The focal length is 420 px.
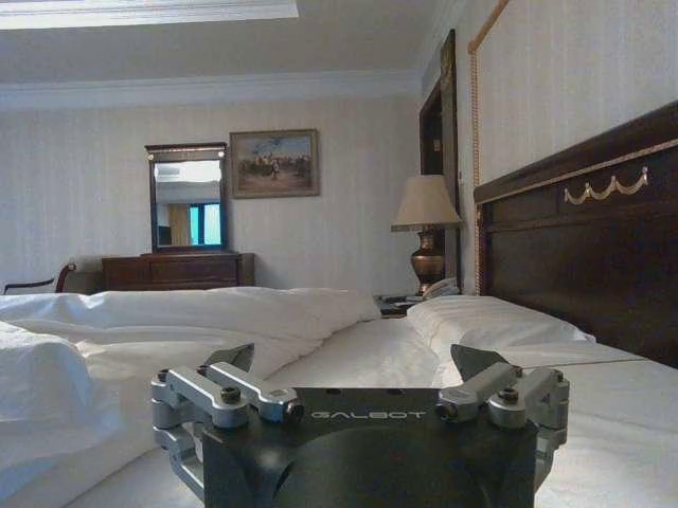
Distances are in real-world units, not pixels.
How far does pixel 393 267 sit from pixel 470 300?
2105mm

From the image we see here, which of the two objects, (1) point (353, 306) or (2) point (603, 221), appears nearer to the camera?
(2) point (603, 221)

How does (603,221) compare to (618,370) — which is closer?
(618,370)

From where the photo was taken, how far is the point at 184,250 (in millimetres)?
3792

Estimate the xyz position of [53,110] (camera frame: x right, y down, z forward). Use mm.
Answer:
(-2609, -1356, 3806)

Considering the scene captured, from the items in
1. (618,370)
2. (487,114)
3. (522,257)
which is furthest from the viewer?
(487,114)

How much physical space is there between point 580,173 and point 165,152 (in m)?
3.489

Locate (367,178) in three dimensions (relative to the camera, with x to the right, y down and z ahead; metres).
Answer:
(0.293, -0.712, 3.773)

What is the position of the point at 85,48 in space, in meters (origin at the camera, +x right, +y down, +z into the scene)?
(-1.903, -1.592, 3.129)

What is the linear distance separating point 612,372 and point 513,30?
4.949ft

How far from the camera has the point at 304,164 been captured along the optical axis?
12.388 feet

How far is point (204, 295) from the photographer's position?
1.064 m

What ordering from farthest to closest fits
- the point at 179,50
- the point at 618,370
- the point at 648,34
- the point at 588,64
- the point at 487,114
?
1. the point at 179,50
2. the point at 487,114
3. the point at 588,64
4. the point at 648,34
5. the point at 618,370

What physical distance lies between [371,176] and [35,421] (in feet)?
11.448

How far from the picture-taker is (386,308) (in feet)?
6.673

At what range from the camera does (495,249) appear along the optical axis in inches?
73.61

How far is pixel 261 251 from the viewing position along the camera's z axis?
3.810 meters

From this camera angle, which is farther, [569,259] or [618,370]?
[569,259]

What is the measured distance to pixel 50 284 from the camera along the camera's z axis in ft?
12.442

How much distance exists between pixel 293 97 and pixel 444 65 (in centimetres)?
152.9

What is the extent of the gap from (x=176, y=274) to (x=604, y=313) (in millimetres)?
3012

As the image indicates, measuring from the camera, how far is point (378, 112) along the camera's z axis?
147.83 inches

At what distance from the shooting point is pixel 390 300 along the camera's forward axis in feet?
7.476
